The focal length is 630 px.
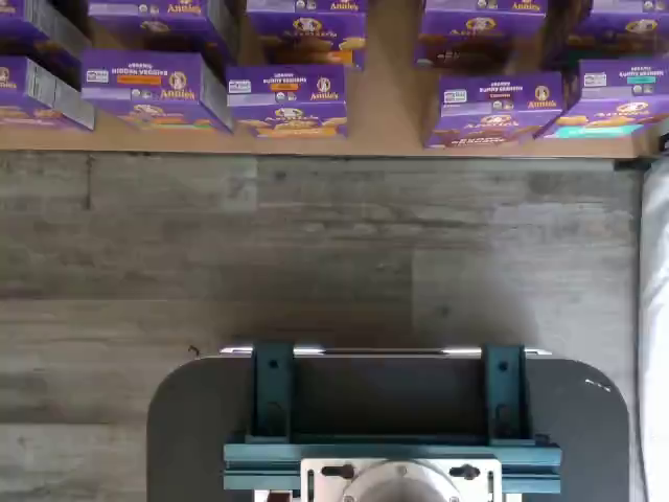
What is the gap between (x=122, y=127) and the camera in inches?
37.16

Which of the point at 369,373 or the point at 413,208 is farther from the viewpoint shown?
the point at 413,208

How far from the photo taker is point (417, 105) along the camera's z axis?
36.13 inches

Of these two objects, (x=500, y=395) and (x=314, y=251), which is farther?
(x=314, y=251)

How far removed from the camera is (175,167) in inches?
39.85

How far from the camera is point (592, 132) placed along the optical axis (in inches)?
34.23

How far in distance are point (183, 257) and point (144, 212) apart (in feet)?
0.312

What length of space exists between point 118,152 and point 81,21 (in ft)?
0.629

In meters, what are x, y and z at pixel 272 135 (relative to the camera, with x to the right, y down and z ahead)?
(-0.101, -0.181, 0.898)

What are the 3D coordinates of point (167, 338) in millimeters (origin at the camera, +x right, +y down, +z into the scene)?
(-282, 122, 1015)

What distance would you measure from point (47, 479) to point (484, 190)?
2.758ft

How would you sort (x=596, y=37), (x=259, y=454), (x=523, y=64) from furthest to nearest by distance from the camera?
1. (x=523, y=64)
2. (x=596, y=37)
3. (x=259, y=454)

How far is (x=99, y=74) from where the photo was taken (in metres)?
0.736

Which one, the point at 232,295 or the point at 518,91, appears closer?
the point at 518,91

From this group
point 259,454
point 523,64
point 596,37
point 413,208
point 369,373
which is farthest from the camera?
point 413,208

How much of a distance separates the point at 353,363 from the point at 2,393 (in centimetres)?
66.9

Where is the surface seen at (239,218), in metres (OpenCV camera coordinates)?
(-0.166, -0.071, 1.010)

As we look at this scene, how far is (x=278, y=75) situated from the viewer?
2.389ft

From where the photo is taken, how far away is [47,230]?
102.0cm

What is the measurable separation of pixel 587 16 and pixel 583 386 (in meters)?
0.412

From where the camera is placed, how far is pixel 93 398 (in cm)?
102.1

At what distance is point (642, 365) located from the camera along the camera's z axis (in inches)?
38.31

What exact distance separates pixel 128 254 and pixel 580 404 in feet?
2.322
